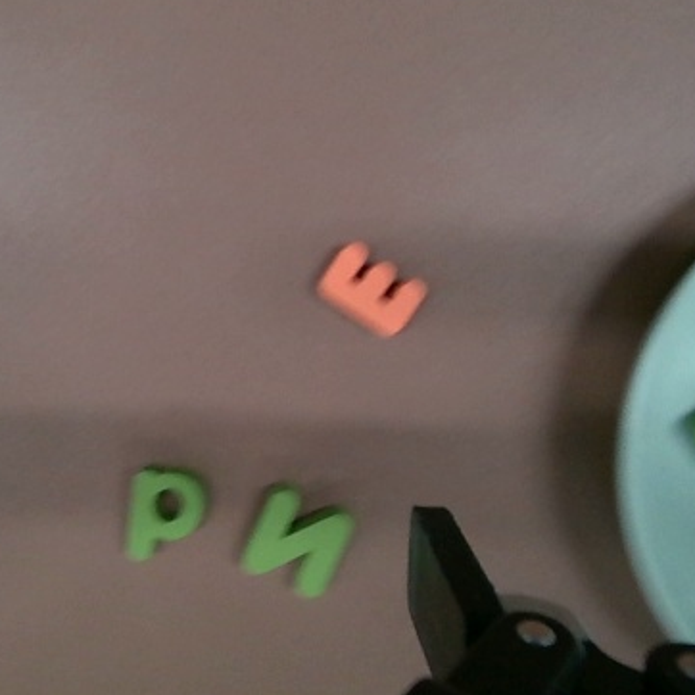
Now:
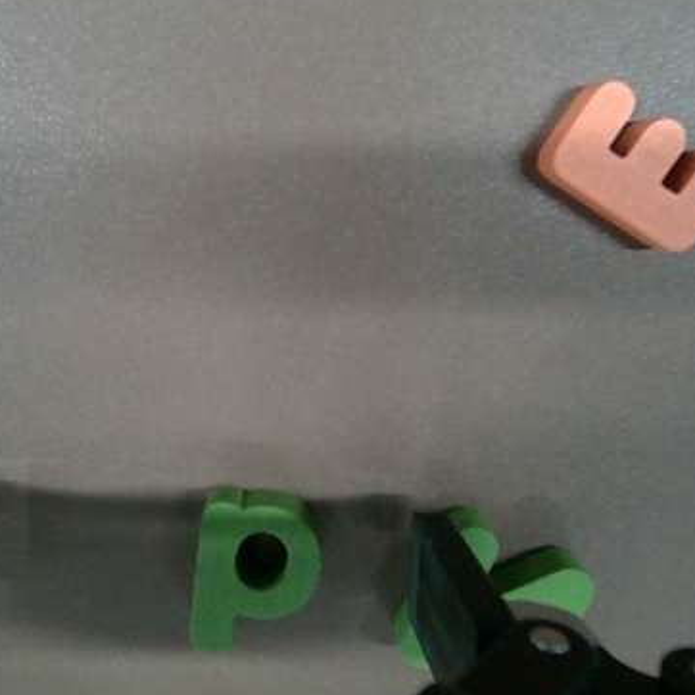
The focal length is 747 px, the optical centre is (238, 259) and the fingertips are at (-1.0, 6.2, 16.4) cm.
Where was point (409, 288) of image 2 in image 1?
[251, 353]
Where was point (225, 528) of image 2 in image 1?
[148, 485]
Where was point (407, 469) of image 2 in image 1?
[251, 456]
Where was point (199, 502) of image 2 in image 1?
[136, 471]
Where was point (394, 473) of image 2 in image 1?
[243, 457]
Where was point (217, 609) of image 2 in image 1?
[144, 533]
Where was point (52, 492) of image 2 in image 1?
[54, 462]
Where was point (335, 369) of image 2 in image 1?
[212, 397]
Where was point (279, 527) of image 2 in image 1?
[179, 485]
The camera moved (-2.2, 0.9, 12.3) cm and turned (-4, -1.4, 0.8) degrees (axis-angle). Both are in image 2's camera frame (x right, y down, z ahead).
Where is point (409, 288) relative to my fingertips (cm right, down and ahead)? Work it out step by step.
Match in image 1: (251, 353)
Lens distortion: small
Without the rotation = (251, 353) rotated by (4, 1.4, -0.8) degrees = (270, 300)
Parallax in x = 270 − 409 = -139 px
Pixels from centre = 270 − 238 = 32 px
Depth = (focal length × move right − pixels from centre × move ahead) / parallax = (747 × (-2.2) − 32 × 12.3) / (-139) = (-1643.4 − 393.6) / (-139) = -2037 / (-139) = 14.7 cm
Right of the camera = (x − centre x) × depth / focal length = (409 − 238) × 14.7 / 747 = 3.4 cm
Down from the camera = (y − centre y) × depth / focal length = (288 − 259) × 14.7 / 747 = 0.6 cm
Offset = (right, down, depth) − fingertips = (3.4, 0.6, 14.7) − (-1.0, 6.2, 16.4) = (4.4, -5.6, -1.7) cm
If I closed now, would that point be between the fingertips? no
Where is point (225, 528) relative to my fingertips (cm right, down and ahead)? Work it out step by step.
Match in image 1: (148, 485)
Lens distortion: small
Without the rotation = (148, 485) rotated by (4, 1.4, -0.8) degrees = (171, 430)
Parallax in y = 430 − 528 = -98 px
Pixels from centre = 430 − 259 = 171 px
Depth = (focal length × move down − pixels from centre × move ahead) / parallax = (747 × 0.9 − 171 × 12.3) / (-98) = (672.3 − 2103.3) / (-98) = -1431 / (-98) = 14.6 cm
Right of the camera = (x − centre x) × depth / focal length = (225 − 238) × 14.6 / 747 = -0.3 cm
Down from the camera = (y − centre y) × depth / focal length = (528 − 259) × 14.6 / 747 = 5.3 cm
Offset = (right, down, depth) − fingertips = (-0.3, 5.3, 14.6) − (-1.0, 6.2, 16.4) = (0.7, -0.9, -1.8) cm
If I closed now, would that point be between the fingertips? maybe
